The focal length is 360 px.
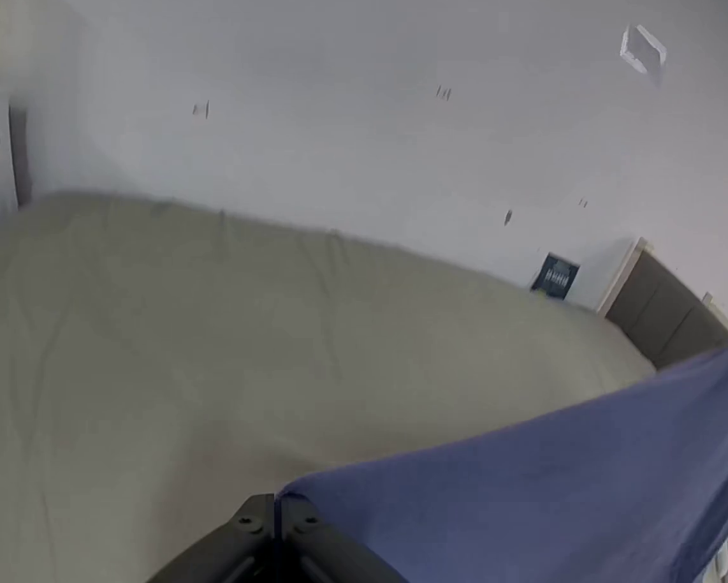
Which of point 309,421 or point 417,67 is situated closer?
point 309,421

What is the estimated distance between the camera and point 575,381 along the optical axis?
0.87 metres

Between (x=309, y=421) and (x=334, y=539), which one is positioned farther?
(x=309, y=421)

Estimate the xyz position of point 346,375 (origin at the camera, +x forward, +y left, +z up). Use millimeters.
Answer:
(607, 28, -142)

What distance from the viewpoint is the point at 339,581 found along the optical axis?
0.06 m

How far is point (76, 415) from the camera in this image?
0.35m

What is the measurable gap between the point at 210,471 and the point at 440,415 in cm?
39.0

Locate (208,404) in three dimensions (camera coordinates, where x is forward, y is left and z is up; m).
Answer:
(0.454, 0.213, -0.156)

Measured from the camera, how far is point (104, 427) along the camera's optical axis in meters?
0.36

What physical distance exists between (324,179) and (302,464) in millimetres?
795

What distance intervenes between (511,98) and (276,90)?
665 mm

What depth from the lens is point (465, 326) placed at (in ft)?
2.99

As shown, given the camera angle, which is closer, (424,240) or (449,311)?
(449,311)

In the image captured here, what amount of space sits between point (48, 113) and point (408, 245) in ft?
4.01

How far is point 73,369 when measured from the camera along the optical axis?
0.41 m

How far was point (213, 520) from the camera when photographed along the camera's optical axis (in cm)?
31.9

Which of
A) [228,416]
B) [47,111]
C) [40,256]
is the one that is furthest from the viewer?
[47,111]

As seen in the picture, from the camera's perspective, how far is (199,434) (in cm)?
40.8

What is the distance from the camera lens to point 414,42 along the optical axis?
852 mm

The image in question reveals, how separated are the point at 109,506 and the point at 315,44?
41.89 inches

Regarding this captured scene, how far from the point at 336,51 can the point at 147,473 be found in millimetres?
1016

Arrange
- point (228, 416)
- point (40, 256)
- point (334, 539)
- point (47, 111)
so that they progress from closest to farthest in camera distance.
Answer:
point (334, 539) → point (228, 416) → point (40, 256) → point (47, 111)

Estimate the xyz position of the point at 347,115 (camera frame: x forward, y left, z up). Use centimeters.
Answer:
(93.2, 2.5, 48.0)
